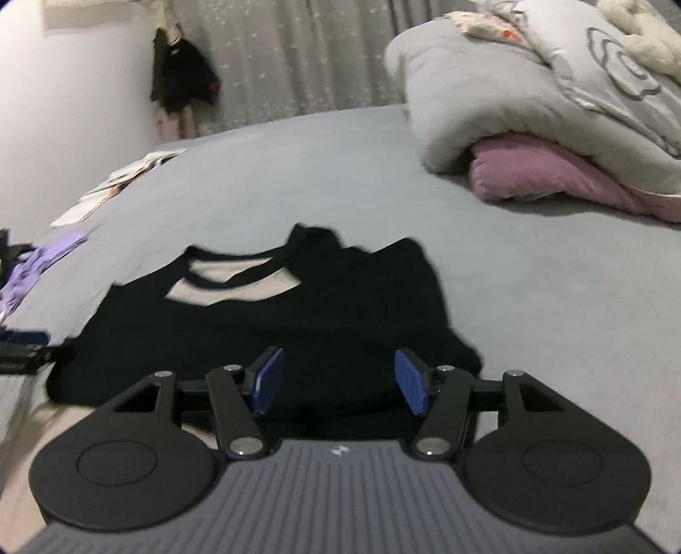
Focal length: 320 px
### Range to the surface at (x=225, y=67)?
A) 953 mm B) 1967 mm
B)

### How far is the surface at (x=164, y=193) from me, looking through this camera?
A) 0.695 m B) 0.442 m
A)

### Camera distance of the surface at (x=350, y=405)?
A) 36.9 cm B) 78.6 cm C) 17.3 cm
C)

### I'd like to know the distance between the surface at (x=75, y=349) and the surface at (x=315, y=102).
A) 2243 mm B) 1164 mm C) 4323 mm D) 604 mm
A)

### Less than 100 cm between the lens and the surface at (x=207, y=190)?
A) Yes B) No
A)

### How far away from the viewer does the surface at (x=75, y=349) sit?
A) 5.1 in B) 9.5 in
B)

